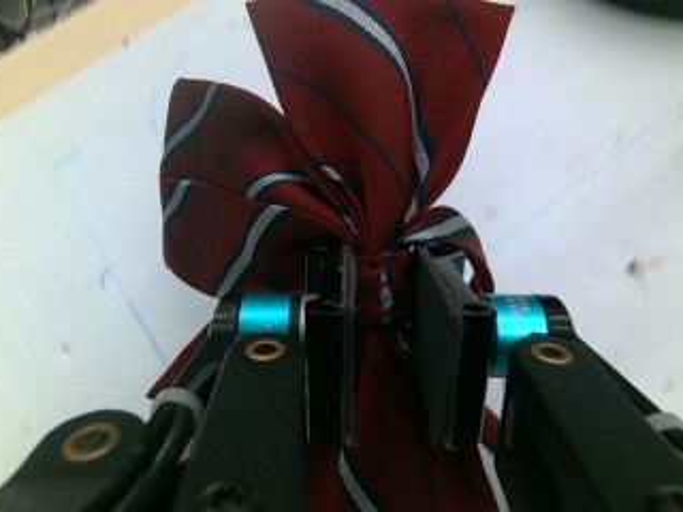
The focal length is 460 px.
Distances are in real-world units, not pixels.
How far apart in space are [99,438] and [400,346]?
0.056 metres

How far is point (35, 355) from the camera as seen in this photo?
194 millimetres

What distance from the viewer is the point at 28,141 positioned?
23.3cm

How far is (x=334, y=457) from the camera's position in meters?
0.085

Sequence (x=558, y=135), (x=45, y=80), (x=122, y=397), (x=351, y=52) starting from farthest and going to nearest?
(x=45, y=80), (x=558, y=135), (x=122, y=397), (x=351, y=52)

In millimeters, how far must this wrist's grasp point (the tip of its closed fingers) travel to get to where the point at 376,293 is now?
23

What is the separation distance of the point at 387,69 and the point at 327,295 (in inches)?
1.63

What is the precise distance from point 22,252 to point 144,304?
0.226 ft

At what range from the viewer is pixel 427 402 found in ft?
0.279

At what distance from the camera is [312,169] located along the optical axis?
8.7 centimetres

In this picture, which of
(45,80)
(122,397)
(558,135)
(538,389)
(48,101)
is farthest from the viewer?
(45,80)

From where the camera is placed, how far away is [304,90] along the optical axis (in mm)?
85

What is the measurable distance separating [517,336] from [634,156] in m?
0.163

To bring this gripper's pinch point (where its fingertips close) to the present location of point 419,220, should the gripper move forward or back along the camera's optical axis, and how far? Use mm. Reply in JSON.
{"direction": "back", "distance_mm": 21}

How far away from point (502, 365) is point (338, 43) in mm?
63

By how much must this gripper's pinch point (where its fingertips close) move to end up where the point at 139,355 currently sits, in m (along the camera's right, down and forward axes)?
(-0.091, 0.033, 0.075)

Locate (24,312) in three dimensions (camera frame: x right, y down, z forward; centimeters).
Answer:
(-14.0, 2.5, 20.1)

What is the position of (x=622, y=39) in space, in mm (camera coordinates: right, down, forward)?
(132, -102, 218)

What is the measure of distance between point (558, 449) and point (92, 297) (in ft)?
0.649

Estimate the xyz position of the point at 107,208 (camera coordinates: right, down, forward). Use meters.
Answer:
(-0.109, -0.023, 0.215)

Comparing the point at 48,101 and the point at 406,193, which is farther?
the point at 48,101

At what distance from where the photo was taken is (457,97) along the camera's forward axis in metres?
0.086

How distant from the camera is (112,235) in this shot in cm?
20.9

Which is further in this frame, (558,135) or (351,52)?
(558,135)

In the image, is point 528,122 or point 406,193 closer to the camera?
point 406,193

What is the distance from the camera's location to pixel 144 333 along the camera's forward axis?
192 millimetres

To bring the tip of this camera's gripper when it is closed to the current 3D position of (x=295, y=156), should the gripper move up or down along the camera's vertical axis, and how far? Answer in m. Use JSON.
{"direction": "up", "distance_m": 0.026}
